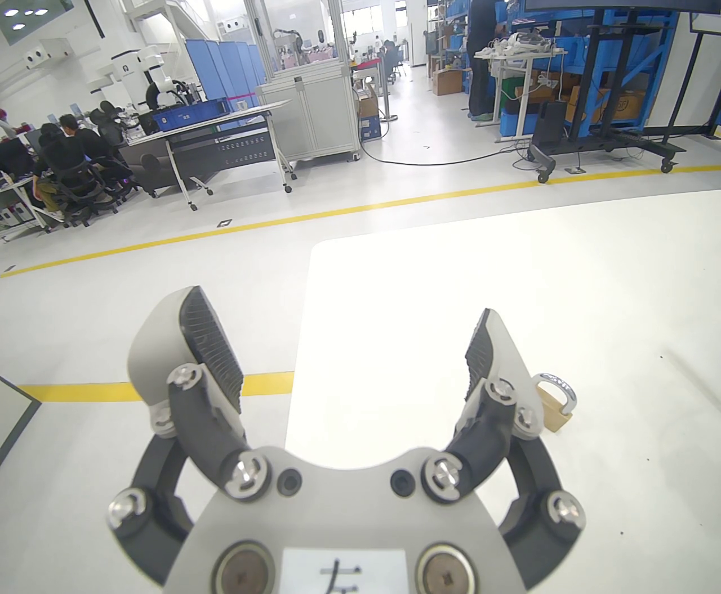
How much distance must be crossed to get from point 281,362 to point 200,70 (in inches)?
271.39

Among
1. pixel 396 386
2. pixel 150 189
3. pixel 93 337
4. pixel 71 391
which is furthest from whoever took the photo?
pixel 150 189

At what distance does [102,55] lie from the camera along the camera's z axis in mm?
4414

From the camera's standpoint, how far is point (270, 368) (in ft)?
4.162

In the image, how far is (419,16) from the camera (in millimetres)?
5453

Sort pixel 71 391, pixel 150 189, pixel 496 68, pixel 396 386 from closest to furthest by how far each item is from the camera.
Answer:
pixel 396 386, pixel 71 391, pixel 496 68, pixel 150 189

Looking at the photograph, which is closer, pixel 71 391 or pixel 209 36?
pixel 71 391

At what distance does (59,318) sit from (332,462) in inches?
109.64

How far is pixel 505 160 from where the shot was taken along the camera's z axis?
238.6 cm

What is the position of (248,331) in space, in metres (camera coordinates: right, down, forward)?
(-0.563, 0.186, 1.467)

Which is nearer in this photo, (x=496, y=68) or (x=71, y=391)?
(x=71, y=391)

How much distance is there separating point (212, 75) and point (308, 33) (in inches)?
166.25

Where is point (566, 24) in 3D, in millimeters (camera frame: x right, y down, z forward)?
(2371, -3013, 2576)

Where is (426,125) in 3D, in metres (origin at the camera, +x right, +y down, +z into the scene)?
(1.009, -2.314, 3.546)

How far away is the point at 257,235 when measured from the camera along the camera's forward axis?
2.206 metres

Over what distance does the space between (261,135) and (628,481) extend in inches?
124.15

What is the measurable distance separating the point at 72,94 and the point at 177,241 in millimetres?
4506

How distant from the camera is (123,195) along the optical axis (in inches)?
153.85

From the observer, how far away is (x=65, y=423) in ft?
4.050

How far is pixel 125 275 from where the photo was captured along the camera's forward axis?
2185 mm

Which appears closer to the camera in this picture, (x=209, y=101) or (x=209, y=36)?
(x=209, y=101)

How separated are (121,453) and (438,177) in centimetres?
279.5

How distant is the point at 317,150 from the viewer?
305.8cm
